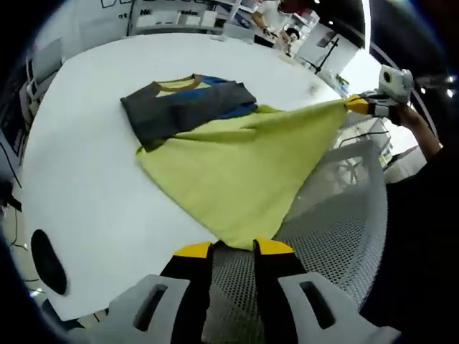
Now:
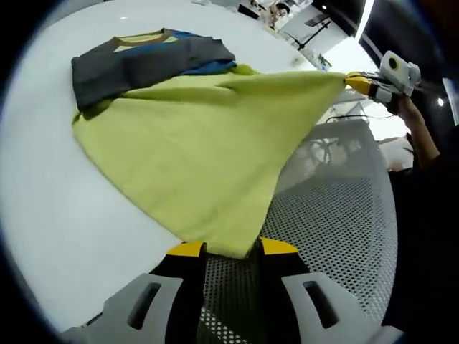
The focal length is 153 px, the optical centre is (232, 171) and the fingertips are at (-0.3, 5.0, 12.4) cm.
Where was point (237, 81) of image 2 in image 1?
[258, 122]
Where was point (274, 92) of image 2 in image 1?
[287, 129]
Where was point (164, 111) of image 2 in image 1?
[205, 149]
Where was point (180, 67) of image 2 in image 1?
[214, 113]
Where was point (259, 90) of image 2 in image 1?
[276, 127]
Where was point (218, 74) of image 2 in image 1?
[243, 116]
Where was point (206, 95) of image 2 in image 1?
[235, 136]
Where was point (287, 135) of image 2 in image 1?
[301, 162]
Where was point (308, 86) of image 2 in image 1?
[315, 118]
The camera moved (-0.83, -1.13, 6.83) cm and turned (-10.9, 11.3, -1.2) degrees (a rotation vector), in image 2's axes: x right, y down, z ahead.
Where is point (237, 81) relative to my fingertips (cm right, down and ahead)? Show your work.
Same point in image 1: (258, 122)
Lens distortion: too large to triangulate
Estimated depth ≈ 19.7 cm
Right of the camera ≈ 0.8 cm
Down from the camera ≈ -13.3 cm
Offset = (right, down, depth) - fingertips = (0.8, -13.3, 19.7) - (-0.3, 5.0, 12.4) = (1.1, -18.3, 7.3) cm
If I closed now, would that point be between the fingertips? no
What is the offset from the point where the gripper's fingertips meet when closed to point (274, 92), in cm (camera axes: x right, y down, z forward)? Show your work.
Same point in image 1: (287, 129)
Lens distortion: large, but it has little effect on this depth
Without the rotation = (287, 129) rotated by (10.9, -11.3, 1.2) degrees = (259, 100)
Disparity in x = 259 - 274 = -15 px
Pixels from centre = 259 - 232 = 27 px
Depth = (focal length * move right - pixels from centre * move ahead) / disparity = (153 * (-0.83) - 27 * 6.83) / (-15) = (-126.99 - 184.41) / (-15) = -311.4 / (-15) = 20.8 cm
Right of the camera ≈ 6.5 cm
Down from the camera ≈ -12.4 cm
Offset = (right, down, depth) - fingertips = (6.5, -12.4, 20.8) - (-0.3, 5.0, 12.4) = (6.8, -17.4, 8.4) cm
If I closed now, would that point be between the fingertips? no
